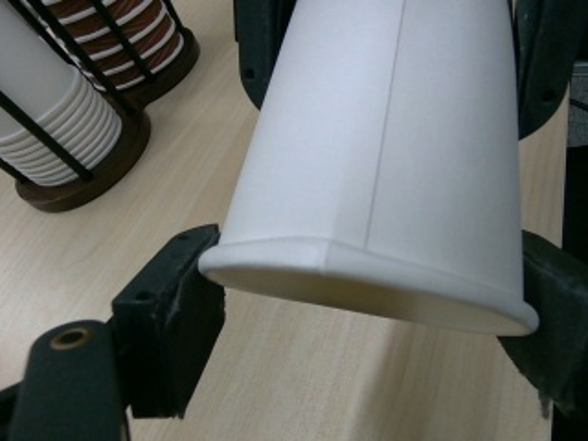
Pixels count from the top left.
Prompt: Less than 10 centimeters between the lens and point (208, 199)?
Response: nope

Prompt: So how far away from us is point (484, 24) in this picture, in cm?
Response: 7.9

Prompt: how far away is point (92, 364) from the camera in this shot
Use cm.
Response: 6.1

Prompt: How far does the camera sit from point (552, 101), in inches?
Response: 3.4

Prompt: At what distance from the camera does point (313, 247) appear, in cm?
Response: 5.5

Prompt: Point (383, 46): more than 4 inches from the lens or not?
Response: nope

